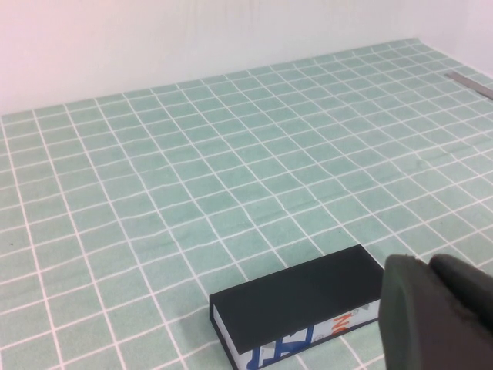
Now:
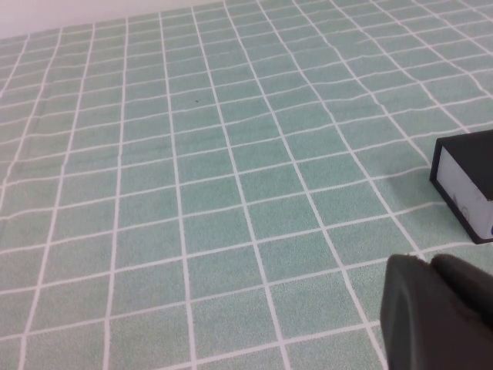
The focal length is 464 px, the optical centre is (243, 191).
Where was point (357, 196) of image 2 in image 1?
[155, 342]
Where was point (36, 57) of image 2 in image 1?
out of view
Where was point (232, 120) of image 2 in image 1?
[46, 266]
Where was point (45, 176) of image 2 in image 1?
out of view
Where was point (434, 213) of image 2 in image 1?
[210, 353]
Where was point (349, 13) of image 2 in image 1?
[152, 133]
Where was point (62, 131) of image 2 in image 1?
out of view
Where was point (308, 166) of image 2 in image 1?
[116, 314]
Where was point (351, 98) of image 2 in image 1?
[153, 234]
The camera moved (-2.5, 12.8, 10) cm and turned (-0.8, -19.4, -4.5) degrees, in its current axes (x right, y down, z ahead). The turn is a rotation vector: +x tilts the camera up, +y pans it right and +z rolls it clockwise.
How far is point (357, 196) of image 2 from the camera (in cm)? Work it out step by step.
Same point in image 1: (155, 342)
Lens distortion: small
Without the rotation = (155, 342) rotated by (0.8, 19.4, 4.5) degrees = (302, 332)
Parallax in y = 332 - 196 = 136 px
Pixels from centre = 332 - 191 = 141 px
Depth = (focal length * move down - pixels from centre * move ahead) / parallax = (464 * 12.8 - 141 * 10) / 136 = (5939.2 - 1410) / 136 = 4529.2 / 136 = 33.3 cm
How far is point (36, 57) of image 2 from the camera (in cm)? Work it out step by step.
Same point in image 1: out of view, so can't triangulate
Depth by eye ≈ 61.3 cm
